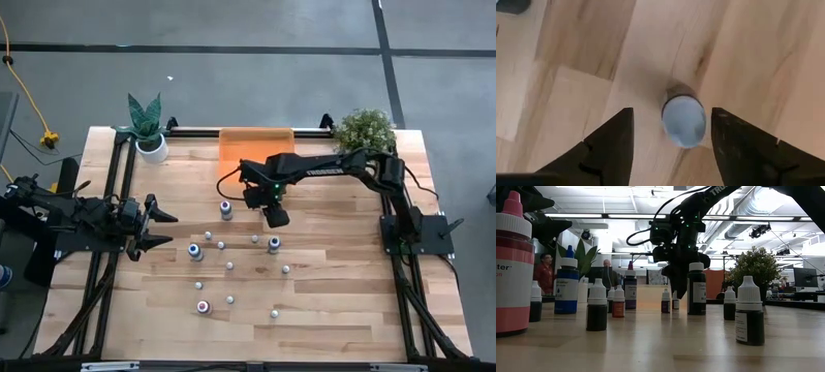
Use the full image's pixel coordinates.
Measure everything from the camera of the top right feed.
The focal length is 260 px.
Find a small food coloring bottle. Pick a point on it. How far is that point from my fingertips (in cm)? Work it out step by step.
Where the fingertips would meet: at (674, 117), depth ≈ 10.9 cm
Small food coloring bottle: at (682, 119), depth ≈ 10.1 cm
Forward = object depth − fingertip depth = 10.1 − 10.9 = -0.8 cm
Right of the fingertips ≈ 0.3 cm
Down from the fingertips ≈ -0.1 cm
Straight-line distance = √(forward² + right² + down²) = √((-0.8)² + 0.3² + (-0.1)²) = 0.9 cm
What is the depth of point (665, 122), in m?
0.103
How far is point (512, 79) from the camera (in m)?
0.138
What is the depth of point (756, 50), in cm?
13.0
